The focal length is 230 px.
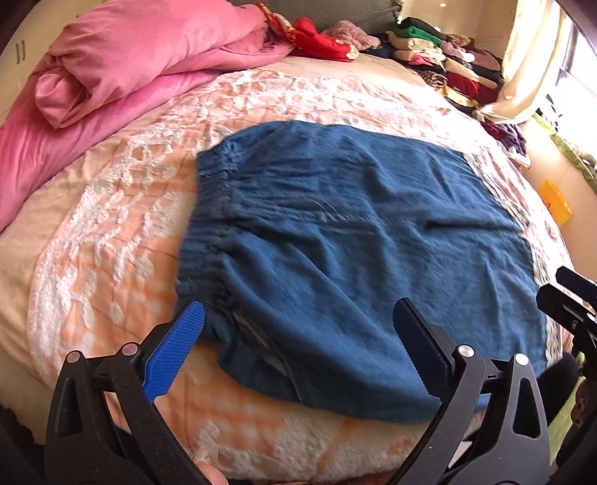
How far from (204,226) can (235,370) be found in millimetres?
113

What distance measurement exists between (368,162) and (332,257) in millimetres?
138

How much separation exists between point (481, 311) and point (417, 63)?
1715mm

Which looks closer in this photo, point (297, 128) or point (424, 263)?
point (424, 263)

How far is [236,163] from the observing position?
0.757ft

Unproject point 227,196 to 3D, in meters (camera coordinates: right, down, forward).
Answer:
(-0.063, -0.041, 0.197)

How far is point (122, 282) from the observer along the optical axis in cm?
15.3

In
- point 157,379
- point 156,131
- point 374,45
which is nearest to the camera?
point 157,379

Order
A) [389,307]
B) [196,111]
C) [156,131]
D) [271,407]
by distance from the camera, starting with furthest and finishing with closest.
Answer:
1. [196,111]
2. [156,131]
3. [389,307]
4. [271,407]

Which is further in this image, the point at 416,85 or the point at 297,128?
the point at 416,85

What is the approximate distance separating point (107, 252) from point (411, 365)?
27.9cm

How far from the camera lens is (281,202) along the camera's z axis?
0.675 ft

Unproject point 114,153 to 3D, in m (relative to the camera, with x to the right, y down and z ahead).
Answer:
(-0.289, -0.139, 0.261)

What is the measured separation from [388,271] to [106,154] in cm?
43.1

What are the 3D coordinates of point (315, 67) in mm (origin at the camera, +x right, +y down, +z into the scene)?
(63, -615, 649)

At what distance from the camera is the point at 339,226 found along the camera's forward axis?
0.200 m

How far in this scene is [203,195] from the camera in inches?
8.09

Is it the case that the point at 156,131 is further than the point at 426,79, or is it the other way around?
the point at 426,79

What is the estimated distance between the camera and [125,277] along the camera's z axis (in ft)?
0.510

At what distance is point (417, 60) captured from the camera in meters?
1.071

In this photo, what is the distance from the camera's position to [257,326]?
0.132m

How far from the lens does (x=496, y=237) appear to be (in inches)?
8.72

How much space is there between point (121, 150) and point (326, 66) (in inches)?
30.61
